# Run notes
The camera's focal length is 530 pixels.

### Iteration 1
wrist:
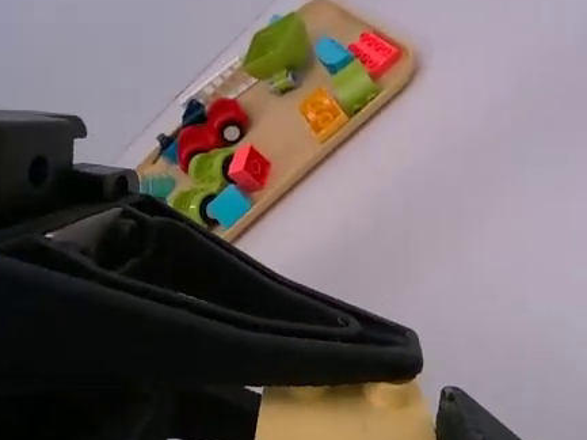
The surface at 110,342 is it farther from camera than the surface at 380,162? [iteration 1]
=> no
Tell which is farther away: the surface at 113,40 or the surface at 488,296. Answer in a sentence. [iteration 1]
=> From the camera's viewpoint, the farther of the surface at 113,40 and the surface at 488,296 is the surface at 113,40.

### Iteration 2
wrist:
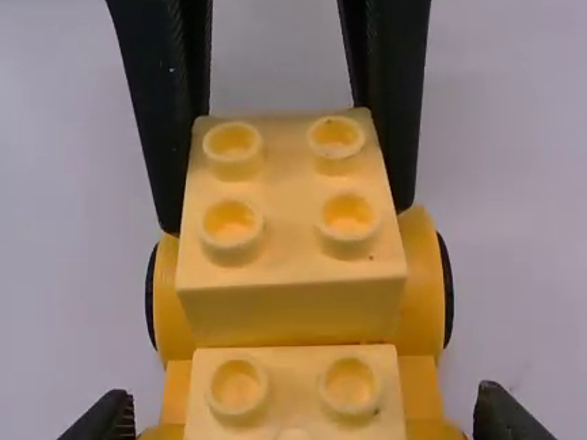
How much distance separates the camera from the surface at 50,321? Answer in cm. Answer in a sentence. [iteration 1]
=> Along the camera's viewing axis, the surface at 50,321 is 8.1 centimetres out.
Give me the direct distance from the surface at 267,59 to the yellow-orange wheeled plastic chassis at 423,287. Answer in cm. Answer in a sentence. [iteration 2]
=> The distance separating the surface at 267,59 and the yellow-orange wheeled plastic chassis at 423,287 is roughly 12.9 centimetres.
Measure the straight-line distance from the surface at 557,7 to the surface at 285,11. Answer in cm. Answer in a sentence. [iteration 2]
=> In the real scene, the surface at 557,7 and the surface at 285,11 are separated by 10.9 centimetres, point to point.
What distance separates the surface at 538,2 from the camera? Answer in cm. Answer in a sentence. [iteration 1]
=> Along the camera's viewing axis, the surface at 538,2 is 41.2 centimetres out.
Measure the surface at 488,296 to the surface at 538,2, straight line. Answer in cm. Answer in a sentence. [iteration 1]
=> The real-world distance between the surface at 488,296 and the surface at 538,2 is approximately 25.4 centimetres.
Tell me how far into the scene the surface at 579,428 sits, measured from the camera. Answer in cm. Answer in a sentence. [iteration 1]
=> The surface at 579,428 sits 23.7 centimetres from the camera.
